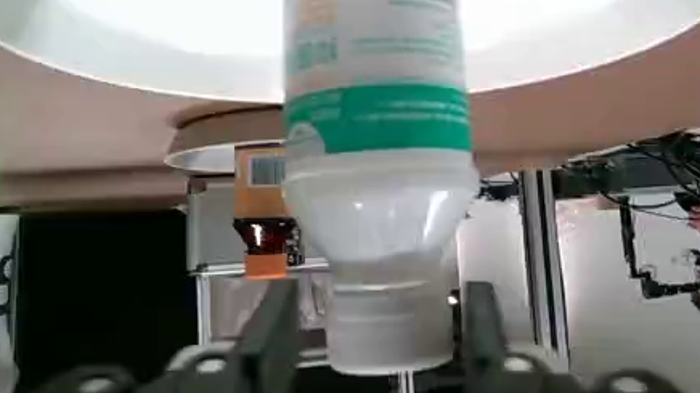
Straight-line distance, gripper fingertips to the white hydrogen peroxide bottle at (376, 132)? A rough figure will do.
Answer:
About 5 centimeters straight-line.
